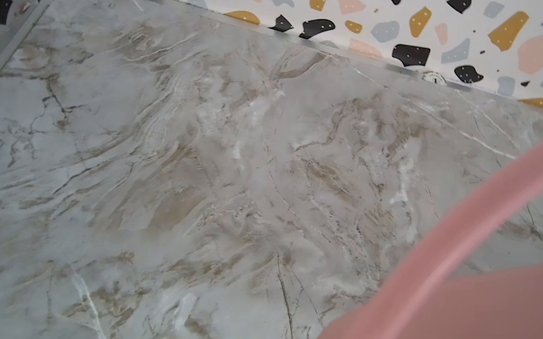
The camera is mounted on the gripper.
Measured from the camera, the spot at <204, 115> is 38.2 cm away.
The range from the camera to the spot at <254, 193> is 34.1 cm.
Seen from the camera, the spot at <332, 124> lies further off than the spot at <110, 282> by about 10.7 cm.
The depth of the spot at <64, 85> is 38.2 cm.
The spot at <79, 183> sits 33.0 cm from the camera.
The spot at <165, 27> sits 43.9 cm from the camera.
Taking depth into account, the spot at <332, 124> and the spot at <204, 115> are 15.5 cm apart.
